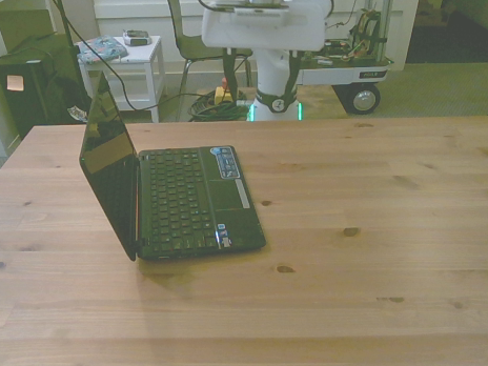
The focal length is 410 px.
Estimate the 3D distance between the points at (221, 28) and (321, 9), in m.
0.157
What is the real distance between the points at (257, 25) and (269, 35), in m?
0.025
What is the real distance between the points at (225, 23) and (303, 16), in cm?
12.2
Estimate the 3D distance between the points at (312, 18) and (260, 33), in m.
0.083
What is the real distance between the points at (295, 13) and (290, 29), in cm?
2.5
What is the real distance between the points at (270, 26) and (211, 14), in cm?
9.6
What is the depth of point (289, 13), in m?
0.631
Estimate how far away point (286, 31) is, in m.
0.639
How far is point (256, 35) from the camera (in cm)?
65.2
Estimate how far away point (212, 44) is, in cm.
67.3
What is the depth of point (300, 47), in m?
0.645
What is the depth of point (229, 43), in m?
0.666
